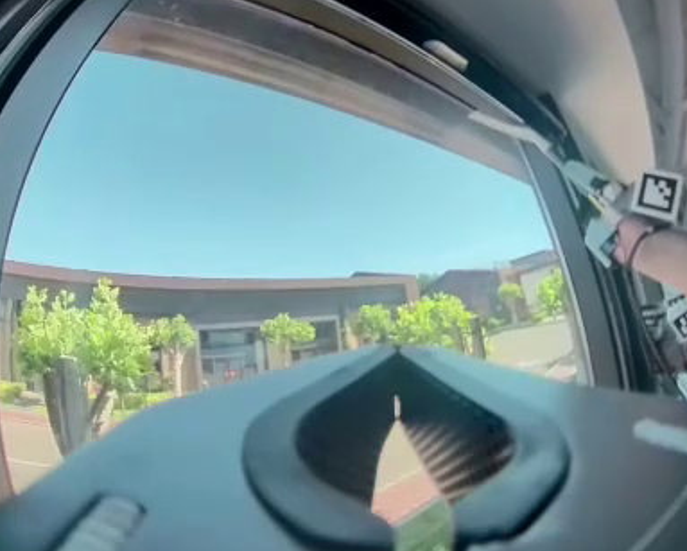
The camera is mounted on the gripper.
estimated depth of point (504, 11): 275mm.
real distance point (553, 139) to point (635, 169): 1089mm.
measured depth of point (535, 112): 369mm.
point (433, 67) camera depth: 287mm.
depth excess of point (635, 169) over point (537, 115): 441mm.
farther object (point (553, 139) | point (508, 11)): Point (553, 139).
